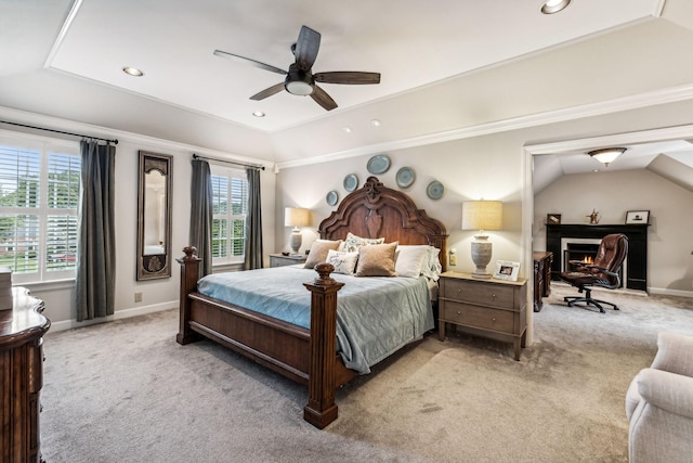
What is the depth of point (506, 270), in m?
3.264
